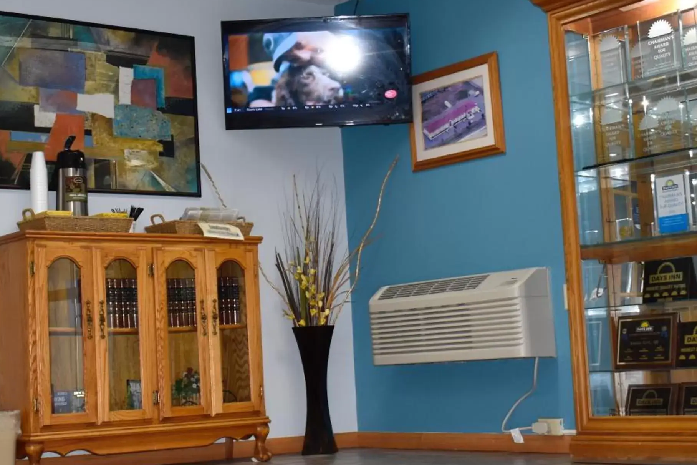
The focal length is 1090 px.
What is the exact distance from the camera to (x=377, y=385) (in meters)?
6.11

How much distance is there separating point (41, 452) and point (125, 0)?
2390 millimetres

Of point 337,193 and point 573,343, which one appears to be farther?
point 337,193

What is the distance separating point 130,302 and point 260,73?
1.50m

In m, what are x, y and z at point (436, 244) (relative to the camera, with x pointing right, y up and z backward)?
(0.46, -0.06, -5.84)

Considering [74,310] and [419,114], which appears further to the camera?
[419,114]

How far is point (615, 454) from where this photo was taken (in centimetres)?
451

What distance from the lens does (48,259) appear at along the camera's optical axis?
15.7 feet

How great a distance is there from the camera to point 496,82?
5517 mm

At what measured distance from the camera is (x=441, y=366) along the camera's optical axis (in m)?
5.75

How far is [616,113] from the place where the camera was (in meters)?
4.76

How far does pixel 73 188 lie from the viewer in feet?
16.6

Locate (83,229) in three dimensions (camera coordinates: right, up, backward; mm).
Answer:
(-1211, 13, -4922)

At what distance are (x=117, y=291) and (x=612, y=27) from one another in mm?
2503

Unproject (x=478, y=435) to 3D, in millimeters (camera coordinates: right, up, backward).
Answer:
(638, -1000, -5519)

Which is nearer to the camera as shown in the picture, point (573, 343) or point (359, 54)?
point (573, 343)

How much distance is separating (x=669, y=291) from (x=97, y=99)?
9.41ft

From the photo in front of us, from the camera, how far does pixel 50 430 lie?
15.4ft

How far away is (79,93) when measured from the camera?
5.38 metres

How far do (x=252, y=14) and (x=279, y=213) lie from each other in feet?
3.78

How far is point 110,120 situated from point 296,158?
121 cm
